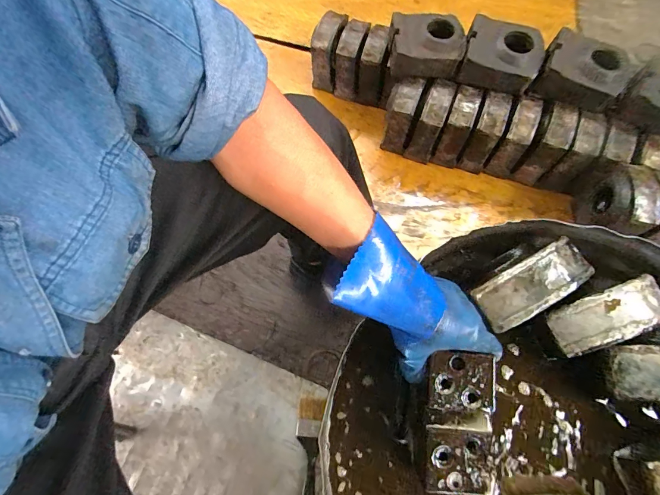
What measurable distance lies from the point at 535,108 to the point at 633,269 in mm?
544

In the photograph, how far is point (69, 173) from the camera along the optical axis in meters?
0.216

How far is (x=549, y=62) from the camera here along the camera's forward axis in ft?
2.774

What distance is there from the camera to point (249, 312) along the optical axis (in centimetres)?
83.4

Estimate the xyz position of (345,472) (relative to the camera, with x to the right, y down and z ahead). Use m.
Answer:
(0.019, 0.275, 0.419)

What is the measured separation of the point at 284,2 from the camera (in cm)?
138.1

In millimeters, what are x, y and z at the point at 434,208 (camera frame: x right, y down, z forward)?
(298, -111, 979)

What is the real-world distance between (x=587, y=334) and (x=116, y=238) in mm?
514

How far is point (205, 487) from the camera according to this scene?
685 millimetres

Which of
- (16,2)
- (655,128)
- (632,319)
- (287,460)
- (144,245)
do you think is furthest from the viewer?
(655,128)

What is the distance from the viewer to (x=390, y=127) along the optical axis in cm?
95.3

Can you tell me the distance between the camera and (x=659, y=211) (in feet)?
2.493

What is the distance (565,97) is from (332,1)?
919 mm

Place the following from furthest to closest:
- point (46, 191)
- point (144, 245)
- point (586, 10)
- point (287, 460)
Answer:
point (586, 10), point (287, 460), point (144, 245), point (46, 191)

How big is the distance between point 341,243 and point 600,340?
1.144 ft

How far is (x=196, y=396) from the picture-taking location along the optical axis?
747mm

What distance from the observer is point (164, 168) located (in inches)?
14.60

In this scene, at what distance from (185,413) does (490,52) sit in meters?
1.116

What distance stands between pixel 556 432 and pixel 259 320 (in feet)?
1.970

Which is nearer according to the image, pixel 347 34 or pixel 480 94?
pixel 480 94

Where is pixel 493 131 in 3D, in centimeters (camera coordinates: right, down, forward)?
(40.8, -29.2, 86.2)

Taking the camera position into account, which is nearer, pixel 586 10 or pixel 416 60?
pixel 416 60
